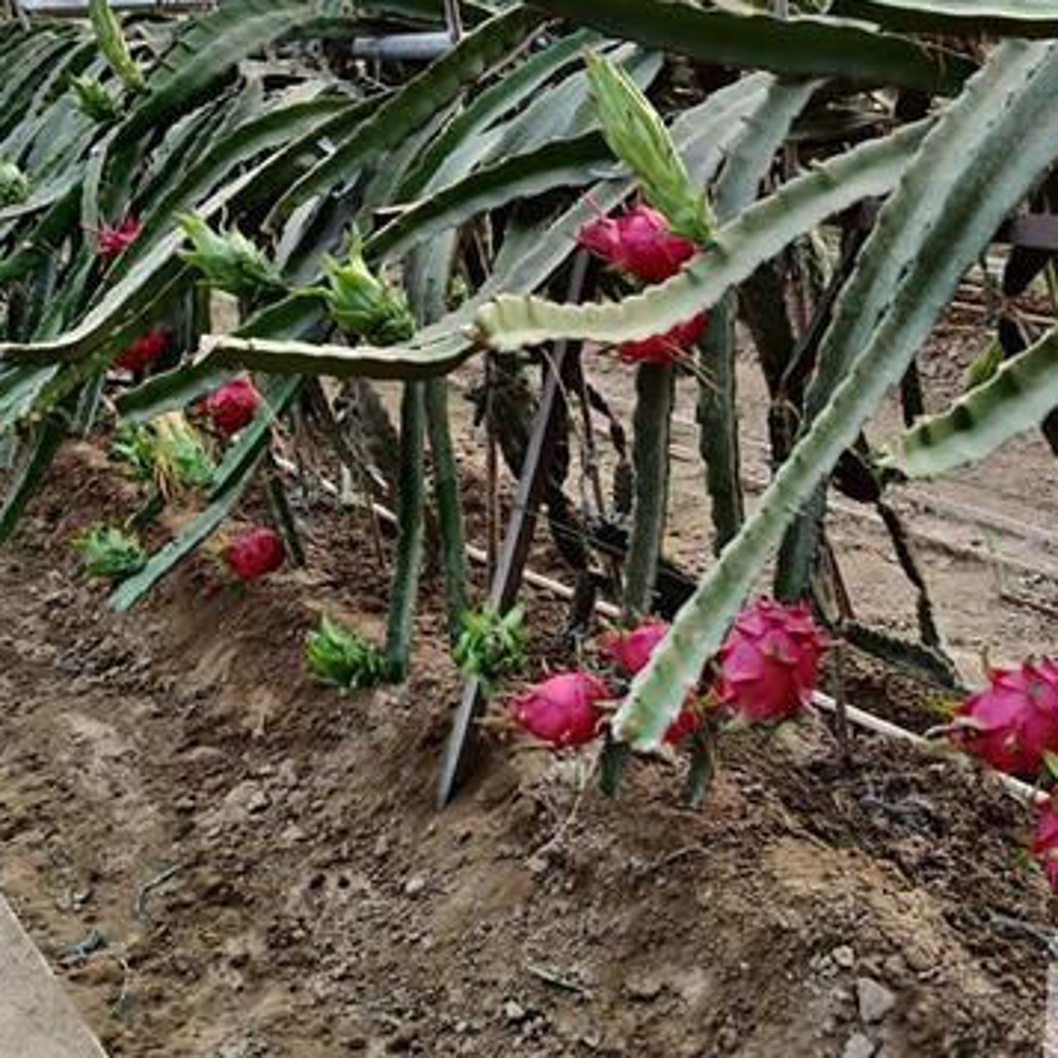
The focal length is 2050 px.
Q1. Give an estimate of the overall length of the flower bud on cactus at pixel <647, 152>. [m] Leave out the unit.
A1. 0.19

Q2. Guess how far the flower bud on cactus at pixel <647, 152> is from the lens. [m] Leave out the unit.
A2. 1.77

